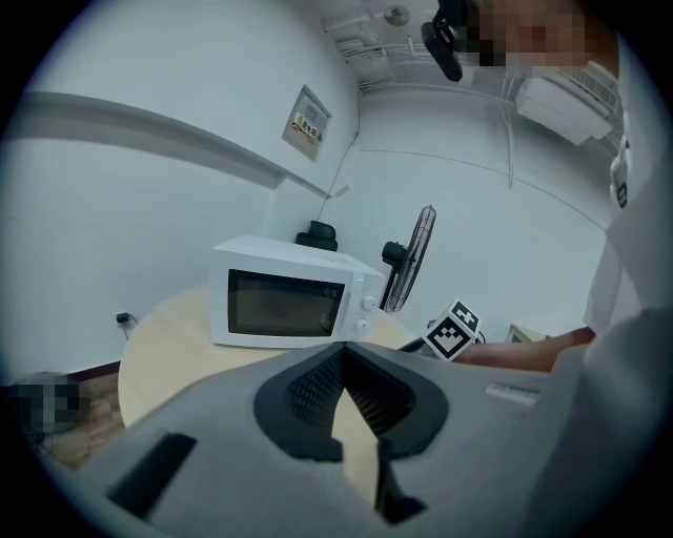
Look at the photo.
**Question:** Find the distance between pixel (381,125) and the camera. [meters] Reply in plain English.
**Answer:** The distance between the lens and pixel (381,125) is 1.484m.

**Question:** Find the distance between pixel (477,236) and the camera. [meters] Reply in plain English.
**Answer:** The distance between the lens and pixel (477,236) is 1.187m.

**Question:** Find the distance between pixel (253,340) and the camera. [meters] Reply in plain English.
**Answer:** The distance between the lens and pixel (253,340) is 0.353m.

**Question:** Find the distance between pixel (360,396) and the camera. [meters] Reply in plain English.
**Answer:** The distance between the lens and pixel (360,396) is 0.085m.

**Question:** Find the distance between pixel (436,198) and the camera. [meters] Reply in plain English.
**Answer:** The distance between the lens and pixel (436,198) is 1.324m.

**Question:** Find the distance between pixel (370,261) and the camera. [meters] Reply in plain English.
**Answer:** The distance between the lens and pixel (370,261) is 1.654m.

